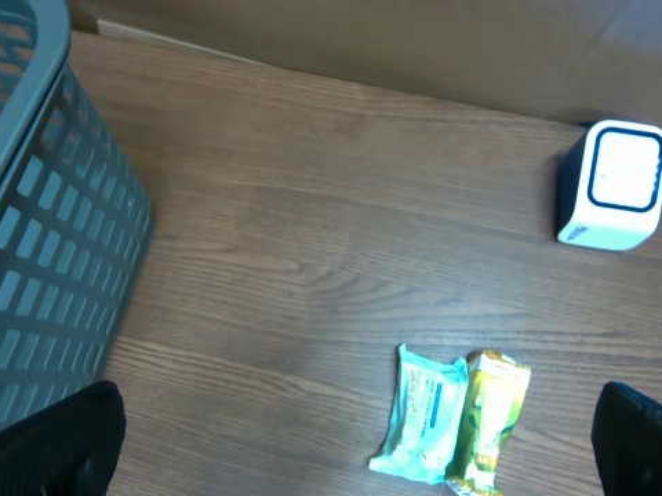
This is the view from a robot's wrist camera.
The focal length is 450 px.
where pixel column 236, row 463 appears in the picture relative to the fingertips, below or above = Below.
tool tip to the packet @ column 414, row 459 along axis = 22.7 centimetres.
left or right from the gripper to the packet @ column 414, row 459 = Right.
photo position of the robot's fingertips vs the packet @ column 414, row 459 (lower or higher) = Higher.
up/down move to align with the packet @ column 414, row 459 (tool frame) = 29.8 centimetres down.
